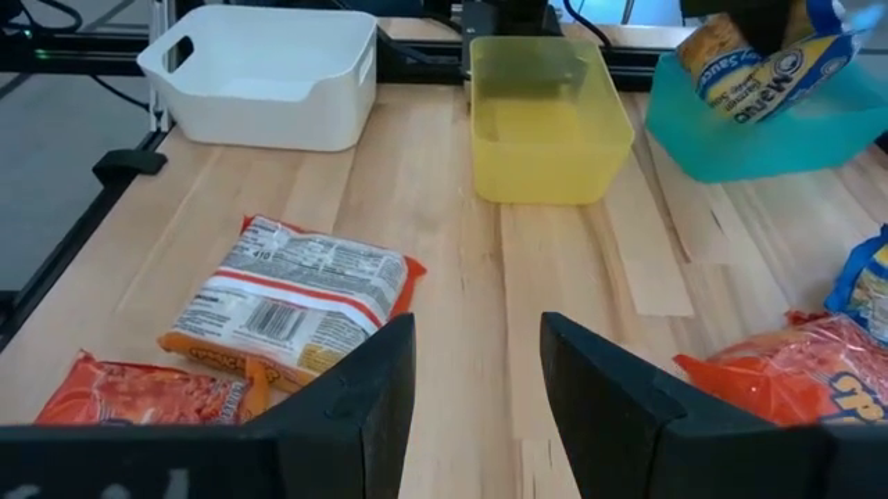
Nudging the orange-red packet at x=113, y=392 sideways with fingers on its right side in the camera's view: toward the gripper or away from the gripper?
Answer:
away from the gripper
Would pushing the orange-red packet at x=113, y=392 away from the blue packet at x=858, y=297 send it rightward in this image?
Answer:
no
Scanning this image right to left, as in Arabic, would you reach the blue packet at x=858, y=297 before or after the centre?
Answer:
before
